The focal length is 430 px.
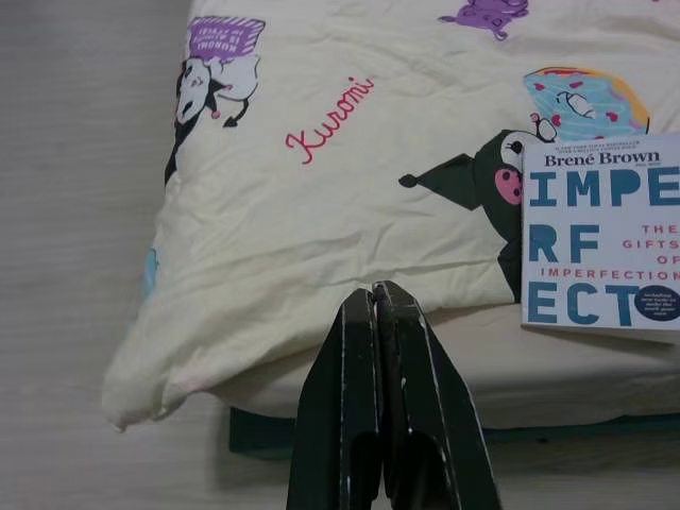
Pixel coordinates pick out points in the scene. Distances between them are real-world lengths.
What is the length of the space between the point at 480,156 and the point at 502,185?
38 millimetres

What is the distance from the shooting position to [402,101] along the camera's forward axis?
1.626ft

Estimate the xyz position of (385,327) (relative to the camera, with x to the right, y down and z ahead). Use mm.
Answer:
(8, 14, 87)

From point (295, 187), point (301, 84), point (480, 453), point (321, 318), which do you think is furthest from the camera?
point (301, 84)

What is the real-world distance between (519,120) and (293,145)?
24.7 cm

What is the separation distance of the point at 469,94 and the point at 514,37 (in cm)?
11.9

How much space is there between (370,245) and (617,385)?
0.896 feet

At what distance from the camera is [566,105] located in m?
0.487

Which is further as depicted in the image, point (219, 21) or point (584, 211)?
point (219, 21)

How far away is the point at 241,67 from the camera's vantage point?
0.537 meters

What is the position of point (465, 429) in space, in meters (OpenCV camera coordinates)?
(0.018, 0.026, 0.067)

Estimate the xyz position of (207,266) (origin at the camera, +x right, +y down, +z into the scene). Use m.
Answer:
(-0.129, 0.009, 0.411)

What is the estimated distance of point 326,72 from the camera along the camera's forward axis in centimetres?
52.3

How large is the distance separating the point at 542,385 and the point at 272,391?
0.253 meters

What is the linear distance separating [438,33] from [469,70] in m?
0.077

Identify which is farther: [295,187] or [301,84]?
[301,84]

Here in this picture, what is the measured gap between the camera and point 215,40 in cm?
56.7

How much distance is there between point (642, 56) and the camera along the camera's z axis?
0.515 m

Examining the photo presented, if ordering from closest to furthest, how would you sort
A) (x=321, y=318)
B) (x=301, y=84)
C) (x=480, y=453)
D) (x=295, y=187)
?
(x=480, y=453) → (x=321, y=318) → (x=295, y=187) → (x=301, y=84)

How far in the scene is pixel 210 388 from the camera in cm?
38.9

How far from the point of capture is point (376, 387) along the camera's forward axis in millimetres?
73

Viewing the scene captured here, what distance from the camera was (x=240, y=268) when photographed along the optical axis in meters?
0.405
